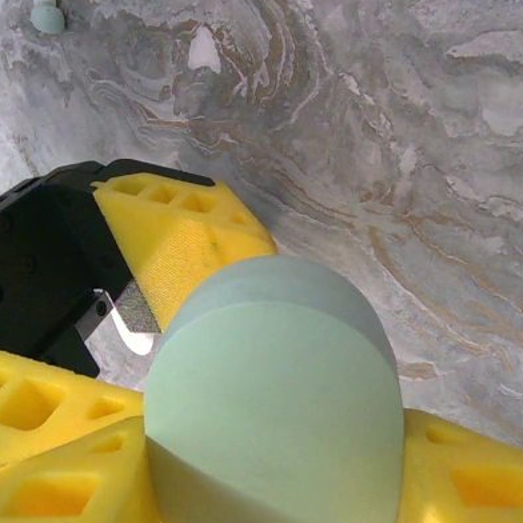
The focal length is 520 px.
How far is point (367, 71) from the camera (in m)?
0.17
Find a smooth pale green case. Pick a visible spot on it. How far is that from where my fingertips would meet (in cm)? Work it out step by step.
Where the fingertips would meet: pixel (273, 442), depth ~ 9.3 cm
Smooth pale green case: pixel (272, 404), depth ~ 7.4 cm
Ahead = object depth - fingertip depth = 7.4 - 9.3 = -1.9 cm
Right of the fingertips ~ 0.0 cm
Down from the fingertips ~ -1.3 cm
Total distance = sqrt(ahead**2 + right**2 + down**2) = sqrt((-1.9)**2 + 0.0**2 + (-1.3)**2) = 2.3 cm
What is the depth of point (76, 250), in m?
0.18
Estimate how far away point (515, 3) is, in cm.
13.1
